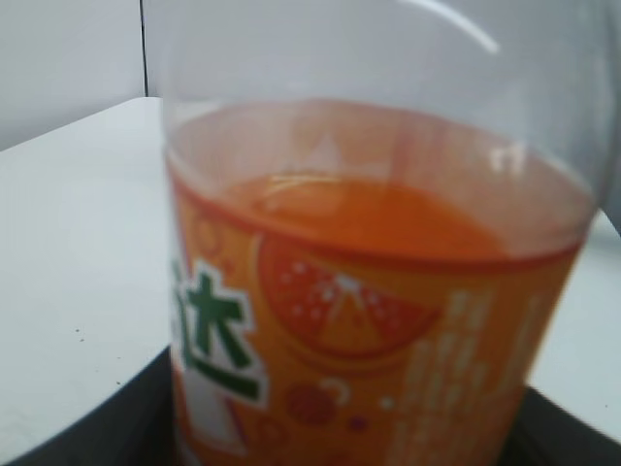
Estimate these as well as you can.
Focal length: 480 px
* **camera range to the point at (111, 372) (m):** 0.22
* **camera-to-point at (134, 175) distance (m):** 0.43
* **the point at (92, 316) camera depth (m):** 0.25
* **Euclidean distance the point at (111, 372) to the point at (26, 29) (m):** 0.42
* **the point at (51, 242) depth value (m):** 0.31
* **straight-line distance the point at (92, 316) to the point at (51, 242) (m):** 0.09
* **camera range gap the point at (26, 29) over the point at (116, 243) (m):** 0.17
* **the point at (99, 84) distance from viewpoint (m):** 0.61
